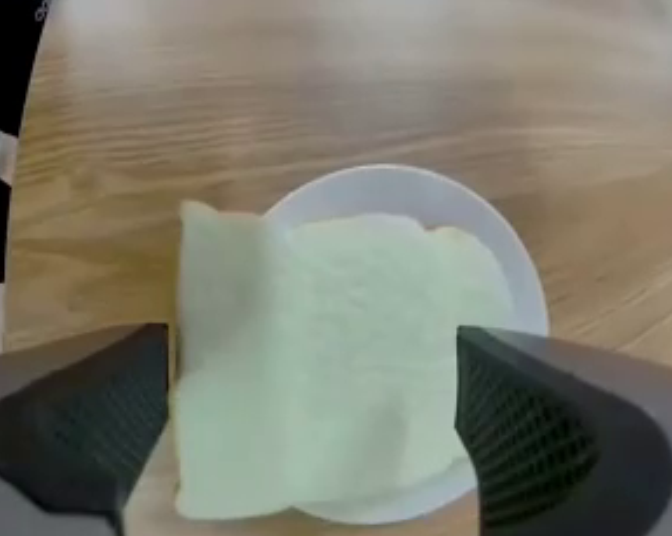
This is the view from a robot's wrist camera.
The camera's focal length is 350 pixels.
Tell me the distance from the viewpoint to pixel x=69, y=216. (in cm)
approx. 14.7 cm
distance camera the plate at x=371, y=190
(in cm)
approx. 17.1 cm
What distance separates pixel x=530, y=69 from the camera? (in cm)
approx. 20.5 cm
